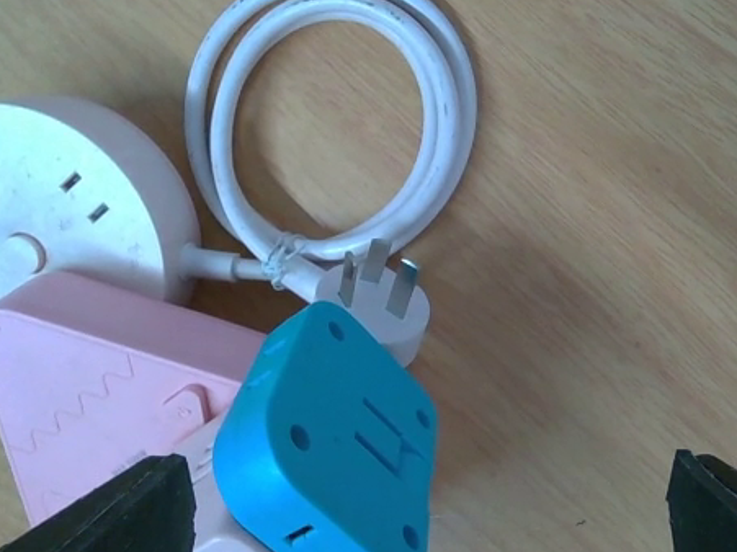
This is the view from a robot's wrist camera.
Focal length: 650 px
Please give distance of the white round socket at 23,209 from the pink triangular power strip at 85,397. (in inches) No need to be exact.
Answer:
~3 inches
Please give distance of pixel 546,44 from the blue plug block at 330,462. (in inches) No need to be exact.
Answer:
~6 inches
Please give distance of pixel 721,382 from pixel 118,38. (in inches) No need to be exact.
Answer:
~10 inches
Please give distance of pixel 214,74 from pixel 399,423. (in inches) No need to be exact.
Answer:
~6 inches
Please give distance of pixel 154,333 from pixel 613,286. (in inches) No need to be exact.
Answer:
~6 inches
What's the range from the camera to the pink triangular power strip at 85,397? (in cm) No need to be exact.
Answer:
~20 centimeters
